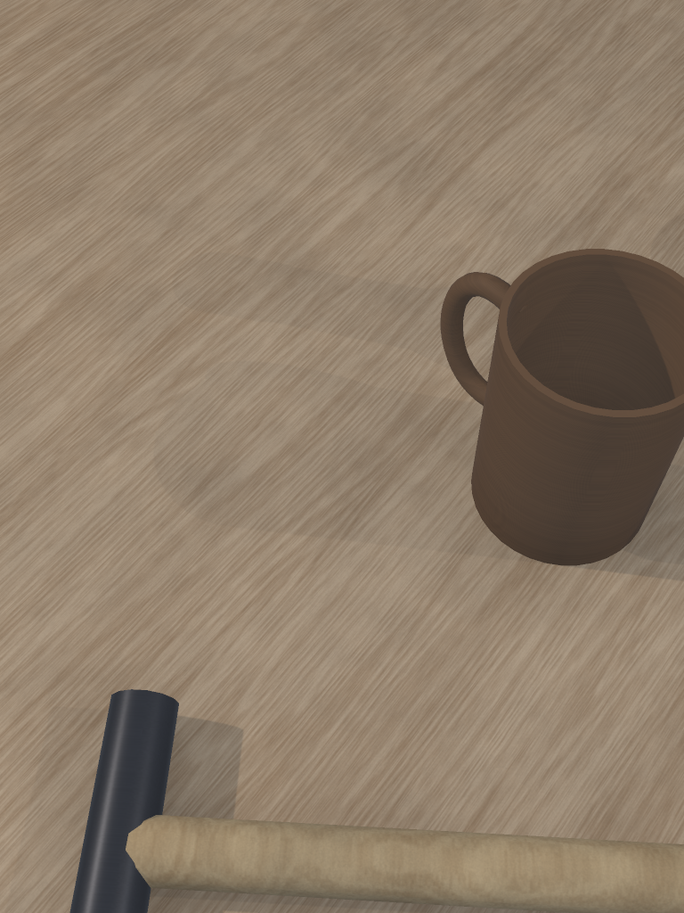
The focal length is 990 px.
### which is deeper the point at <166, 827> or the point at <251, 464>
point at <251, 464>

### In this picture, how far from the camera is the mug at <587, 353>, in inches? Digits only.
17.0

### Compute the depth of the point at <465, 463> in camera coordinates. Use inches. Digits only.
18.3

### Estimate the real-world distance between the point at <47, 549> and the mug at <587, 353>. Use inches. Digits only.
10.0

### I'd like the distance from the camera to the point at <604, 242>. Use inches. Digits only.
21.3

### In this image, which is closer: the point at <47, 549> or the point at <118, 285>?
point at <47, 549>

